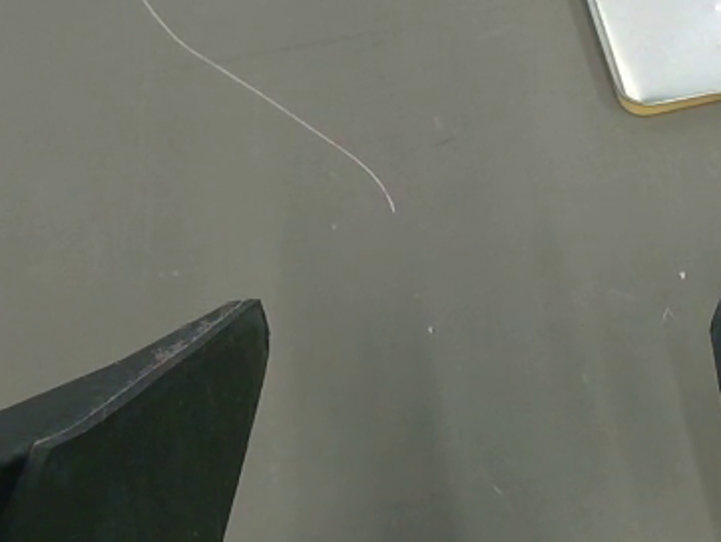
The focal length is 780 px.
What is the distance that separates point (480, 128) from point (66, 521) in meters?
0.285

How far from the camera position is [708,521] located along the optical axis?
0.895ft

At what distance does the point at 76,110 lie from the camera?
405 mm

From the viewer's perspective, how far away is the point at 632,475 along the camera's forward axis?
28.5cm

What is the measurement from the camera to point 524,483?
11.59 inches

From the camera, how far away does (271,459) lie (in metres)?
0.323

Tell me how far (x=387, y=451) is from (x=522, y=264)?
0.093 metres

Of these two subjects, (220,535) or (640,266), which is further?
(640,266)

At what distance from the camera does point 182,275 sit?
1.182 feet

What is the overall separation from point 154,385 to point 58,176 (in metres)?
0.314

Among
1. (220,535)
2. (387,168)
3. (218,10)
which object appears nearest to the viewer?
(220,535)

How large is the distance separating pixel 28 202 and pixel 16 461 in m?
0.338

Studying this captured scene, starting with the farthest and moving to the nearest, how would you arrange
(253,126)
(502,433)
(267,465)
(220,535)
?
(253,126)
(267,465)
(502,433)
(220,535)

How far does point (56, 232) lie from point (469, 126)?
0.197 meters

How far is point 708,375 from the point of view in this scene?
288 mm

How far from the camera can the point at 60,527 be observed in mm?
88

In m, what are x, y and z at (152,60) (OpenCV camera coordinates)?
(-0.103, -0.106, 0.404)

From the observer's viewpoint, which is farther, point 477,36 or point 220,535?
point 477,36

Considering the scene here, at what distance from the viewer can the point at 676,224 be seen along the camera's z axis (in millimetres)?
309

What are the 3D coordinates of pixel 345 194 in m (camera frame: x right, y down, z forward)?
(-0.006, -0.035, 0.353)

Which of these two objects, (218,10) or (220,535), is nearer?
(220,535)

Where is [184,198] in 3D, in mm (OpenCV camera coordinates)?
(-80, -34, 373)

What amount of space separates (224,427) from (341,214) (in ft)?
0.728
